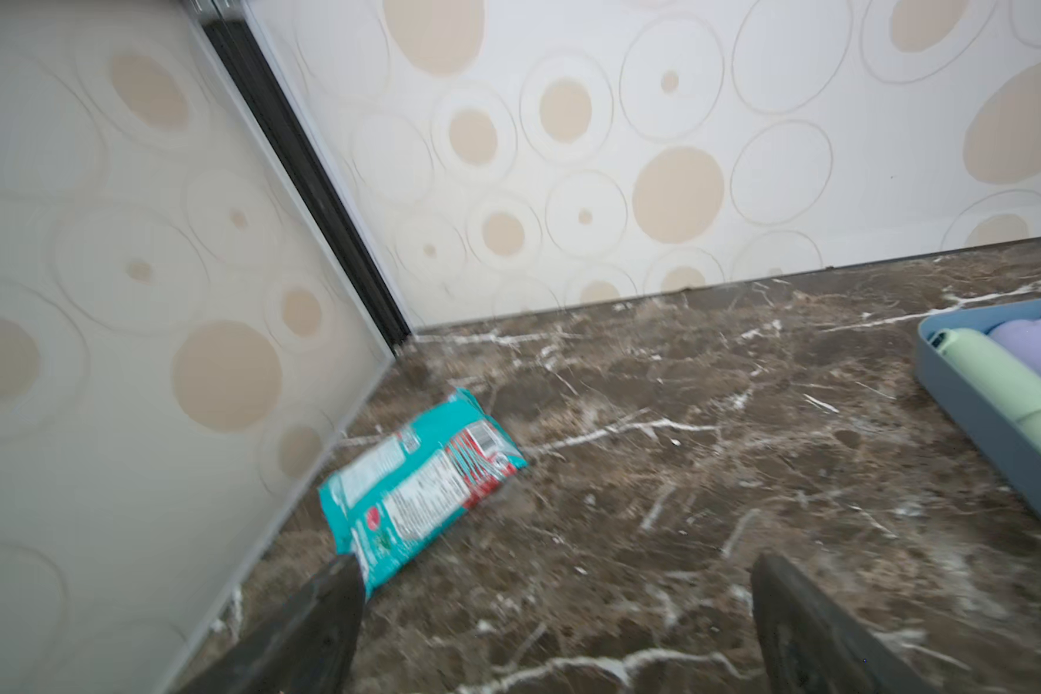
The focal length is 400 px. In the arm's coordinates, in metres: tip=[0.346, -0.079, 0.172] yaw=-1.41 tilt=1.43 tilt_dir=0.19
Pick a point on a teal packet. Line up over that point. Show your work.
Teal packet: pixel (421, 483)
Where the gripper would land: below the picture
Error right in the picture ~ -0.151 m
Error up in the picture ~ 0.159 m
Picture right, in the arm's axes = (cos(yaw), sin(yaw)) = (cos(-1.41), sin(-1.41)) = (0.160, -0.987)
Picture up, in the arm's axes = (-sin(yaw), cos(yaw)) = (0.987, 0.160)
Move = error right * picture right + error up * picture up = -0.151 * (0.160, -0.987) + 0.159 * (0.987, 0.160) = (0.133, 0.174) m
Goal = tip + move = (0.346, -0.079) + (0.133, 0.174) = (0.479, 0.095) m
Distance to move = sqrt(0.133**2 + 0.174**2) = 0.219 m
Already lined up (within 0.02 m)? 0.219 >= 0.02, so no
